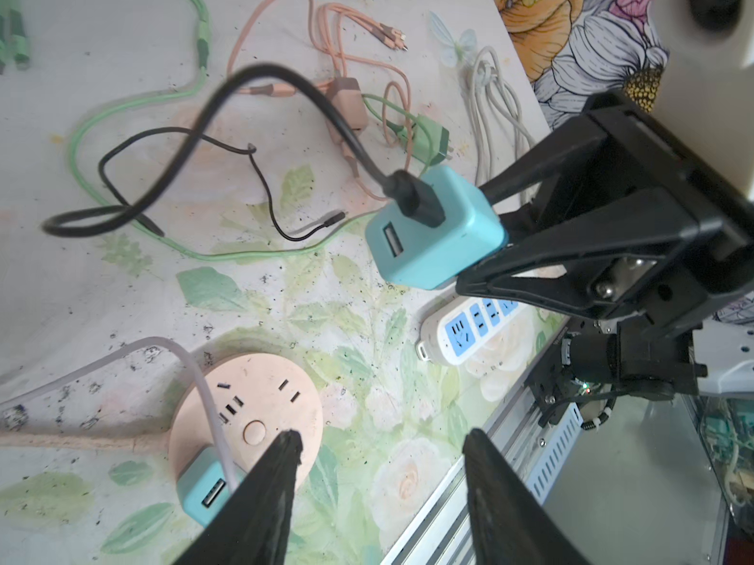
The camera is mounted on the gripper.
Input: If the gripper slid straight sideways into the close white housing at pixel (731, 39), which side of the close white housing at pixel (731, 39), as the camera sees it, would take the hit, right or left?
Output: Left.
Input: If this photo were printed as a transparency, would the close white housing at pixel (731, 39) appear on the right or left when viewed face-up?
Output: Right.
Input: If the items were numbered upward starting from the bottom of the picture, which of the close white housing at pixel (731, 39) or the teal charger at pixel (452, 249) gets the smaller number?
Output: The teal charger.
